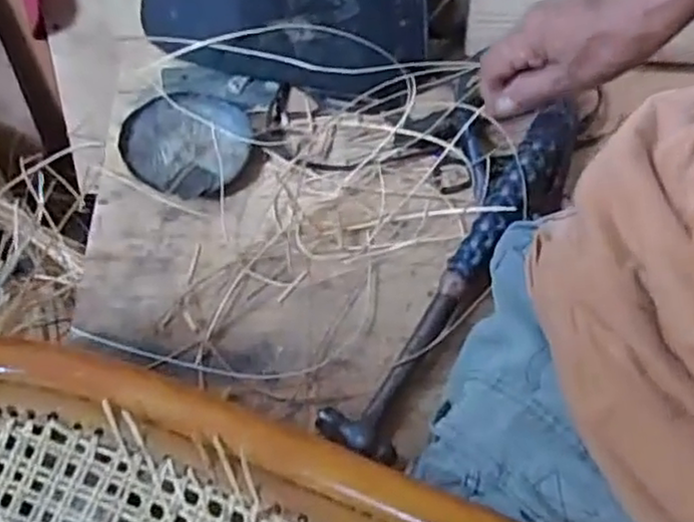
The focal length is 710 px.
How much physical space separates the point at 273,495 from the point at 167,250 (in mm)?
234

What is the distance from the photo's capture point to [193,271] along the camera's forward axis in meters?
0.518

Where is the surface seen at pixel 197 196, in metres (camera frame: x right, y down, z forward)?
(-0.115, -0.050, 0.545)

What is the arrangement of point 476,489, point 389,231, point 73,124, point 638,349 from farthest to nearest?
point 73,124 → point 389,231 → point 476,489 → point 638,349

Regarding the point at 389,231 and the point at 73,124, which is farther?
the point at 73,124

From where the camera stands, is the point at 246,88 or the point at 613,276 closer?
the point at 613,276

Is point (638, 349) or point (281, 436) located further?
point (281, 436)

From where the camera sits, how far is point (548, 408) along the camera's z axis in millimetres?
369

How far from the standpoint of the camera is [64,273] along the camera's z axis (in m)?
0.773

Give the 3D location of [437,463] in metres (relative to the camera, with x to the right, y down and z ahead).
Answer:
(0.052, 0.115, 0.404)

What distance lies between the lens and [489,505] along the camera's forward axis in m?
0.362

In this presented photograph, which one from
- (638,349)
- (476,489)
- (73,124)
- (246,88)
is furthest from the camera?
(73,124)

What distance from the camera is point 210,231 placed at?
54.5 centimetres

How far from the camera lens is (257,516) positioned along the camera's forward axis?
36.0 cm

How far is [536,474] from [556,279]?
0.109 meters

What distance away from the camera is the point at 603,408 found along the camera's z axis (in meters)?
0.332

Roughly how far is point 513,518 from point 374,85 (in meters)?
0.365

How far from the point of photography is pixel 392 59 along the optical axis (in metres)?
0.573

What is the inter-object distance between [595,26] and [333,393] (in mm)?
289

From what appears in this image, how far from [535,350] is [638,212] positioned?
92 millimetres

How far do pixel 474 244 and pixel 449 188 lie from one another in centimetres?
8.2

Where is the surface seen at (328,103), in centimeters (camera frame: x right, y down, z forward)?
(-1.6, -13.3, 60.4)

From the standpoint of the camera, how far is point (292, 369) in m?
0.483
